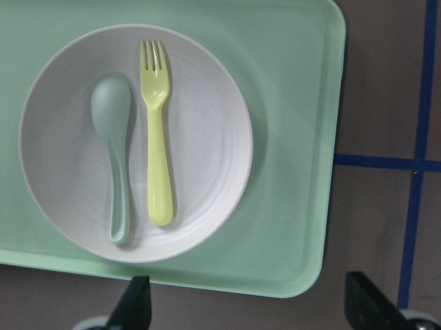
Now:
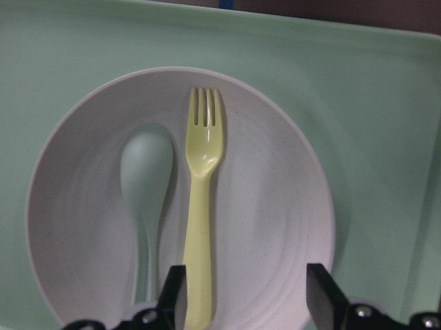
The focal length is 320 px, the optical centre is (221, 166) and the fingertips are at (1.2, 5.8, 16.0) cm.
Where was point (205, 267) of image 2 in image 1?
[164, 177]
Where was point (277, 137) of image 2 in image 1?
[208, 74]
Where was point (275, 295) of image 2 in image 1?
[218, 191]
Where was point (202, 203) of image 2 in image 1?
[157, 129]
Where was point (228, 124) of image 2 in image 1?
[171, 68]
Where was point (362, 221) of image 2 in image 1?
[276, 131]
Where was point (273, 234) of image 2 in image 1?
[213, 147]
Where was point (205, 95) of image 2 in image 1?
[151, 46]
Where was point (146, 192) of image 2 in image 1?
[113, 123]
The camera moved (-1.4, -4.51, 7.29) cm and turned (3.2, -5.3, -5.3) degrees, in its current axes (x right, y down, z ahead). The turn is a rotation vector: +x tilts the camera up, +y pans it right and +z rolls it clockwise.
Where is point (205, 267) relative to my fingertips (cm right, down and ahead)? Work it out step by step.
In image 1: (164, 177)
Lens distortion: small
Without the rotation = (164, 177) rotated by (-3.2, 5.3, 5.3) degrees = (192, 191)
Shift in y = 191 - 267 = -76 px
Pixels from centre = 191 - 166 = 25 px
Depth = (focal length × move down - pixels from centre × move ahead) / shift = (320 × (-4.51) - 25 × 7.29) / (-76) = (-1443.2 - 182.25) / (-76) = -1625.45 / (-76) = 21.4 cm
Right of the camera = (x - centre x) × depth / focal length = (205 - 221) × 21.4 / 320 = -1.1 cm
Down from the camera = (y - centre y) × depth / focal length = (267 - 166) × 21.4 / 320 = 6.8 cm
From the fingertips = (right, down, depth) - fingertips = (-1.1, 6.8, 21.4) - (1.2, 5.8, 16.0) = (-2.3, 1.0, 5.4) cm
Would the fingertips close on that exact spot? no
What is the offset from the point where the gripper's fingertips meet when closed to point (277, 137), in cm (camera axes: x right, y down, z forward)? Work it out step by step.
In image 1: (208, 74)
Lens distortion: small
Without the rotation = (208, 74) rotated by (-3.2, 5.3, 5.3) degrees = (245, 93)
Shift in y = 93 - 137 = -44 px
Pixels from centre = 93 - 166 = -73 px
Depth = (focal length × move down - pixels from centre × move ahead) / shift = (320 × (-4.51) - (-73) × 7.29) / (-44) = (-1443.2 - (-532.17)) / (-44) = -911.03 / (-44) = 20.7 cm
Right of the camera = (x - centre x) × depth / focal length = (277 - 221) × 20.7 / 320 = 3.6 cm
Down from the camera = (y - centre y) × depth / focal length = (137 - 166) × 20.7 / 320 = -1.9 cm
From the fingertips = (right, down, depth) - fingertips = (3.6, -1.9, 20.7) - (1.2, 5.8, 16.0) = (2.4, -7.7, 4.7) cm
Would the fingertips close on that exact spot? no
